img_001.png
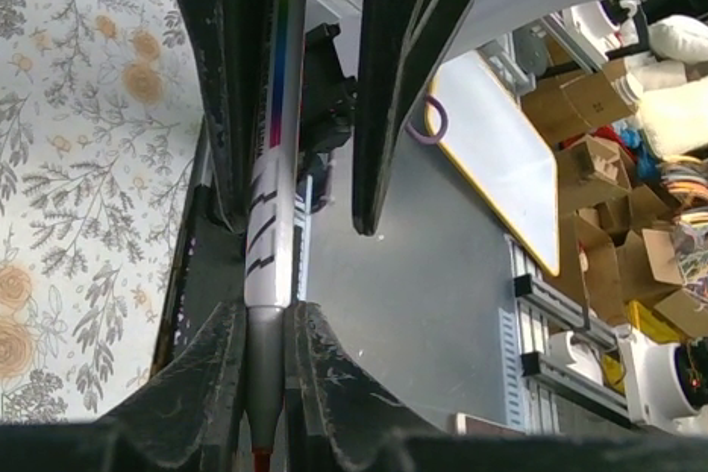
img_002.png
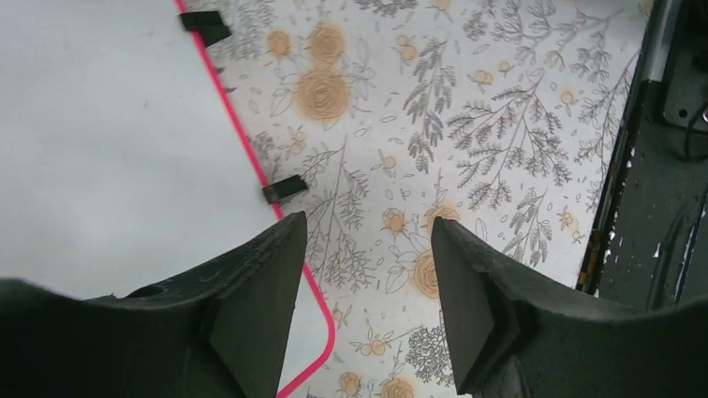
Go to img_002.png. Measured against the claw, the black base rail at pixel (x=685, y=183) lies right.
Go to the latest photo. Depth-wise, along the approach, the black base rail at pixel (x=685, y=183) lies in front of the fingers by 11.4 centimetres.
